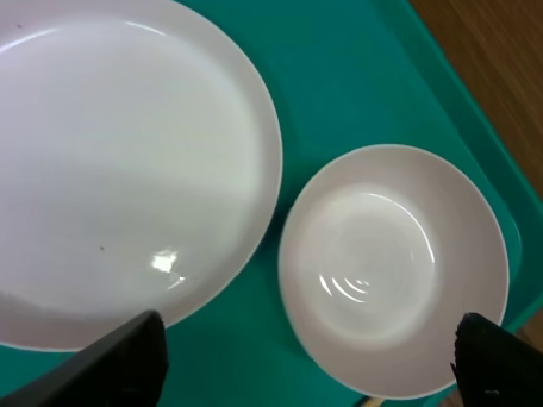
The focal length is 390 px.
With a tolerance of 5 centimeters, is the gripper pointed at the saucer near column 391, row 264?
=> no
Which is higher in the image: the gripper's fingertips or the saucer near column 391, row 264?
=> the saucer near column 391, row 264
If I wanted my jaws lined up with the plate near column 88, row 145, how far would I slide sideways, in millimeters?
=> 120 millimeters to the left
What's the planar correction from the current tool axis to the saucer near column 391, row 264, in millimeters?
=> 48 millimeters to the right, 65 millimeters down
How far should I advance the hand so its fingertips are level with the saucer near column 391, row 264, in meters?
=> 0.121 meters
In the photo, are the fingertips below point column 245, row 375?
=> no
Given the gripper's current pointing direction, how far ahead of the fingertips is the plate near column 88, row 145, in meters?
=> 0.126 meters
